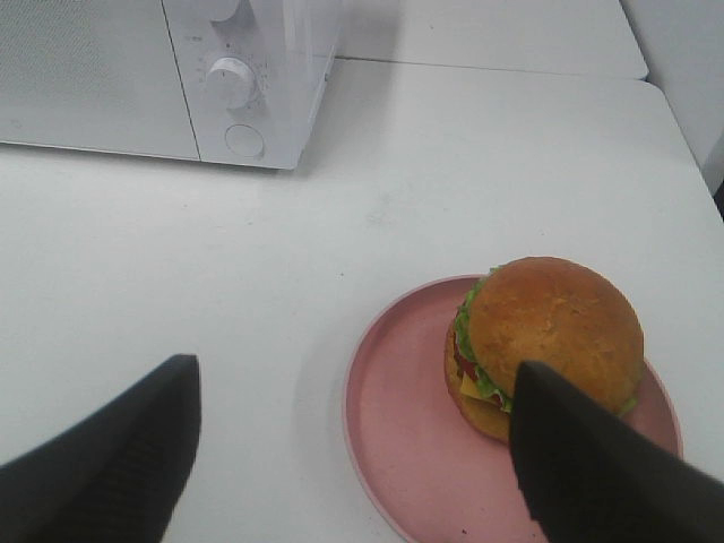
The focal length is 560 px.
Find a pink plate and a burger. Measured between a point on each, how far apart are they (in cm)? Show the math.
Pink plate: pixel (397, 417), depth ≈ 37.5 cm
Burger: pixel (550, 333), depth ≈ 31.3 cm
Gap across the image ≈ 10.3 cm
Depth gap = 37.5 − 31.3 = 6.2 cm
Total distance = √(gap across the image² + depth gap²) = √(10.3² + 6.2²) = 12.0 cm
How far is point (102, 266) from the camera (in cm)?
47.0
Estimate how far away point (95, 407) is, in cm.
38.3
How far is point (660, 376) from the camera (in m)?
0.403
